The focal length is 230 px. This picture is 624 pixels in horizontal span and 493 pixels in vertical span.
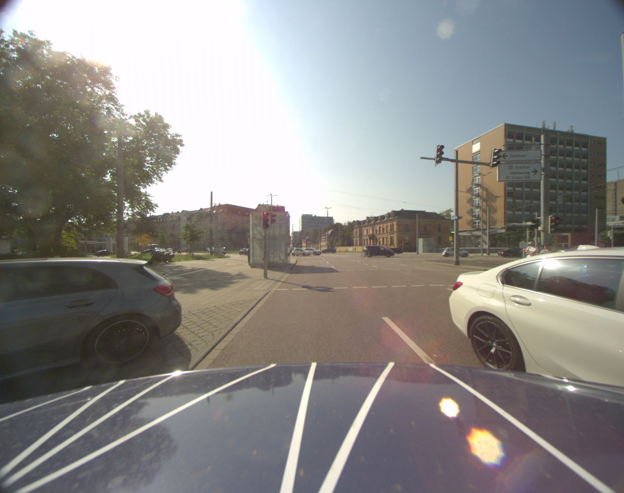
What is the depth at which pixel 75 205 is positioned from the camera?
1801cm

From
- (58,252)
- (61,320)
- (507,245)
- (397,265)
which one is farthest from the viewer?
(507,245)

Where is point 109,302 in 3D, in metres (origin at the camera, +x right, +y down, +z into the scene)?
(-2.62, 0.73, 2.99)

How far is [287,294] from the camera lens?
806 cm

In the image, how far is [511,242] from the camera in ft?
216

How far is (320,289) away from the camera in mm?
8935

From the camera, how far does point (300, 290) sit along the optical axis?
8646 millimetres

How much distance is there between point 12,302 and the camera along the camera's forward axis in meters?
2.40

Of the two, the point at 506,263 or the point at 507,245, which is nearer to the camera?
the point at 506,263

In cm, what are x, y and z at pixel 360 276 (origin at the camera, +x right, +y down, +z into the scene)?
(253, 158, 1202)

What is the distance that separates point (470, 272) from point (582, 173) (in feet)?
378

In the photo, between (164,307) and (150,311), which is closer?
(150,311)

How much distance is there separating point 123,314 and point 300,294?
5.40 metres

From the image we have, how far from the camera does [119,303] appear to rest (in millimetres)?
3023

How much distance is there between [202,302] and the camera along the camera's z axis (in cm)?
713

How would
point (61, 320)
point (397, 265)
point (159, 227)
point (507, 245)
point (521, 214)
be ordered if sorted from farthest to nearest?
point (521, 214) > point (507, 245) > point (159, 227) > point (397, 265) > point (61, 320)

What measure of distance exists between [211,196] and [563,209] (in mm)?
103015

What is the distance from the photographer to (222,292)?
870cm

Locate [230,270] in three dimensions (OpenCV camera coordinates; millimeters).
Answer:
(-5766, 1732, 16299)

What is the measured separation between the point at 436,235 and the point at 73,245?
88.0 meters

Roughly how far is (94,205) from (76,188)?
2.15 metres

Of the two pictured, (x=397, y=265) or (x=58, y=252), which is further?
(x=58, y=252)

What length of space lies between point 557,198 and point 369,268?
9380 centimetres
